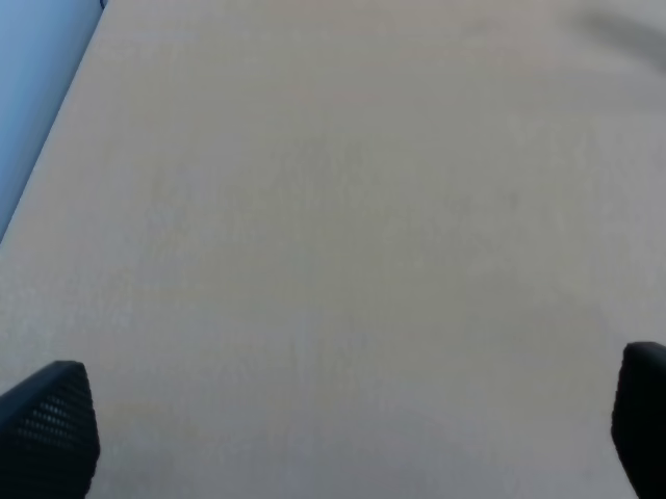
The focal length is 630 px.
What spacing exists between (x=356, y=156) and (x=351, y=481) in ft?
0.755

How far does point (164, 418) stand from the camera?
359mm

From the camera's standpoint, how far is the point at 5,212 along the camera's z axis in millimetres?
451

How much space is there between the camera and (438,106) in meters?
0.491

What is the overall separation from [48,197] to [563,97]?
0.388 metres

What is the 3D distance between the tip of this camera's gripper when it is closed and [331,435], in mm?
244

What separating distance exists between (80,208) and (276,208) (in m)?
0.136

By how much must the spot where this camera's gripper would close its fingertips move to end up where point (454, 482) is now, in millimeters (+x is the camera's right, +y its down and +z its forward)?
(59, 95, 218)

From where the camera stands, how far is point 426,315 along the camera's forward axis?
39.3cm

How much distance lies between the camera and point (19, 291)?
0.406m

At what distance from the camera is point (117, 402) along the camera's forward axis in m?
0.364

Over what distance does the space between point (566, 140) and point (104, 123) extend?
0.347 meters

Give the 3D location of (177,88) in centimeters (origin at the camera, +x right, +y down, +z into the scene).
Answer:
(-12.6, -12.9, 50.8)

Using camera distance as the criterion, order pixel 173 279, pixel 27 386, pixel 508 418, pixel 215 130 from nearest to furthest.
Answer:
pixel 27 386 → pixel 508 418 → pixel 173 279 → pixel 215 130

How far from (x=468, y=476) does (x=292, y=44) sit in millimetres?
368

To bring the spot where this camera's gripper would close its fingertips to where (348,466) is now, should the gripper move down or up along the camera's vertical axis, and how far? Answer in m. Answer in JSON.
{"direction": "down", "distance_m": 0.088}

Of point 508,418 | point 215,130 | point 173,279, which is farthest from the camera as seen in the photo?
point 215,130

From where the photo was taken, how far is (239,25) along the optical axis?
549 millimetres

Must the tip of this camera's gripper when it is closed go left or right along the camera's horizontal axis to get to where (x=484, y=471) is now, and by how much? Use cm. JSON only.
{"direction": "right", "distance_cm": 7.5}

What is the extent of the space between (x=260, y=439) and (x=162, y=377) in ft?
0.229

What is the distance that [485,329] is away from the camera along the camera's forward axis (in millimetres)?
387

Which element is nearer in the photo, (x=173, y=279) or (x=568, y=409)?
(x=568, y=409)

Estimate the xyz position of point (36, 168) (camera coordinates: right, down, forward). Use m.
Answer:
(-0.217, -0.060, 0.466)

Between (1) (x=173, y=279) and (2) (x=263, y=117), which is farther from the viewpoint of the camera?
(2) (x=263, y=117)

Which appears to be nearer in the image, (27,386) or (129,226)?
(27,386)

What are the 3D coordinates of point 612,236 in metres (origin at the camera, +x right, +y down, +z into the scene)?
(0.182, -0.010, 0.422)

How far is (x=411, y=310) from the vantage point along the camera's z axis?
395mm
